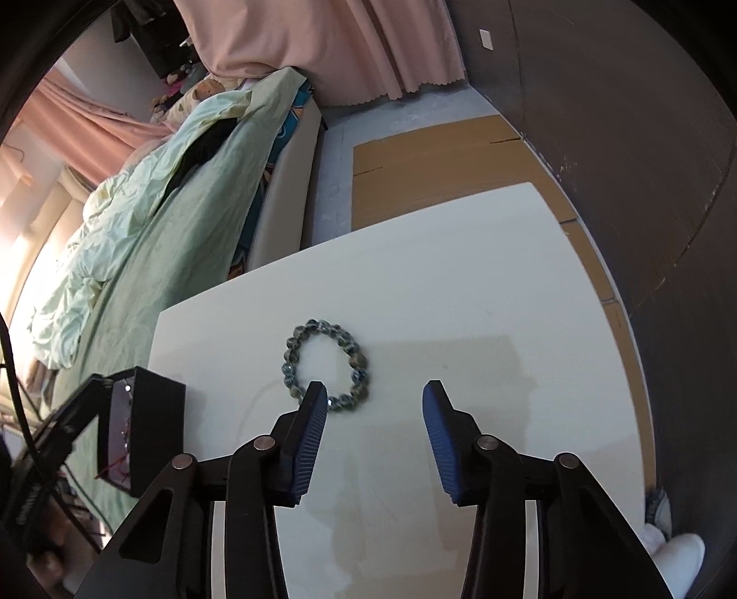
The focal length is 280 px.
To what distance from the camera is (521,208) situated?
0.17m

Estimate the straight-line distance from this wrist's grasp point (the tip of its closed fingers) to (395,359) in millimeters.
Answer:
42

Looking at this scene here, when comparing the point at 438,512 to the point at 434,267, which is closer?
the point at 438,512

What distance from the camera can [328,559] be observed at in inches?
4.96

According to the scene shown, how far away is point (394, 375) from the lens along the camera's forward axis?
0.539ft

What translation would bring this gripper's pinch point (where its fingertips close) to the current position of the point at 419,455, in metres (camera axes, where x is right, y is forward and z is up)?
(0.024, 0.010, -0.038)

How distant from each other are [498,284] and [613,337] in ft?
0.26

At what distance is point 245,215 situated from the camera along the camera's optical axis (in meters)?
0.53

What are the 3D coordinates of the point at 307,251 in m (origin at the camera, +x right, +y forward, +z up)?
(-0.056, 0.234, 0.056)

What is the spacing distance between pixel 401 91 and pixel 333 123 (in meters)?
0.42

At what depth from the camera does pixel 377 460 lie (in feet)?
0.48

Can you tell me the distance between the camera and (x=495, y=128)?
85.8 centimetres

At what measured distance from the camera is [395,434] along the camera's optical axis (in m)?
0.15

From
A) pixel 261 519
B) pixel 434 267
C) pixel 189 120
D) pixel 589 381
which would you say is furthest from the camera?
pixel 189 120

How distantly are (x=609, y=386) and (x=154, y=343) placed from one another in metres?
0.43

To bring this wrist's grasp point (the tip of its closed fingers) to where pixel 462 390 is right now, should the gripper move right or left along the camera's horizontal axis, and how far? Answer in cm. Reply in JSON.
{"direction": "right", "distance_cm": 4.8}

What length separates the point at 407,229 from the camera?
20.5 cm

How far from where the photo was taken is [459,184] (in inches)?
31.04

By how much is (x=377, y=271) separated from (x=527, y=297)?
10.3 centimetres

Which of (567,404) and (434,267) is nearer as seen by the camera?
(567,404)

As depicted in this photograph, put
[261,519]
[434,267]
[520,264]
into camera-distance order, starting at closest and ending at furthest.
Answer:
[261,519], [520,264], [434,267]

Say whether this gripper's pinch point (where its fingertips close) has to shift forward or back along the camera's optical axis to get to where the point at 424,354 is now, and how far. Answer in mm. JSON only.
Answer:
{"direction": "forward", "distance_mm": 33}

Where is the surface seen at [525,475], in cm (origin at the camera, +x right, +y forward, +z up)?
(4.5, 6.6, -4.7)

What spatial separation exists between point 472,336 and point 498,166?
87.1 cm

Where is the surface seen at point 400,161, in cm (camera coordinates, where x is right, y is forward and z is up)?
(10.4, 93.3, 57.3)

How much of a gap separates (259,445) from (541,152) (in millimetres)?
1037

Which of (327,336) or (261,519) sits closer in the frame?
(261,519)
